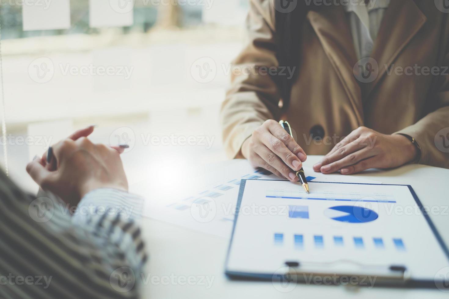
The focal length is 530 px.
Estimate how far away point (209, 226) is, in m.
0.615
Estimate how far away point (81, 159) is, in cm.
63.9
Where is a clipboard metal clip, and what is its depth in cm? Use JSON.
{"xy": [343, 273], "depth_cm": 52.2}
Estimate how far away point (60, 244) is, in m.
0.473
